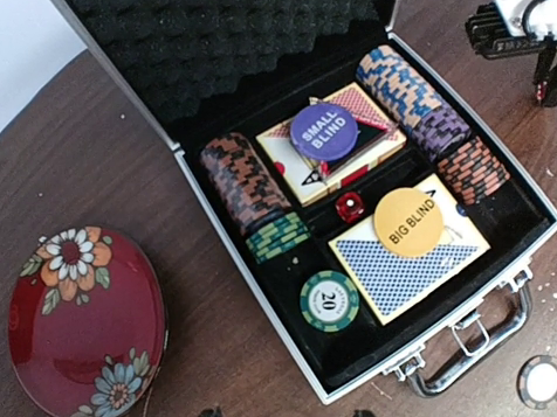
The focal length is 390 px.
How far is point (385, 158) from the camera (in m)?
0.277
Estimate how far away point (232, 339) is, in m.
0.268
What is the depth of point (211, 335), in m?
0.270
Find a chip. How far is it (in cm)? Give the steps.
Pixel: (330, 300)
Edges: (308, 280), (350, 322)
Apparent span = √((350 − 308)² + (322 − 280)²) = 59 px
Real span ≈ 3.9 cm
Depth = focal length × real span ÷ apparent span = 390 × 3.9 ÷ 59 = 25.8 cm
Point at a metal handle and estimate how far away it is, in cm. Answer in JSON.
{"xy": [467, 359], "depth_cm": 23.2}
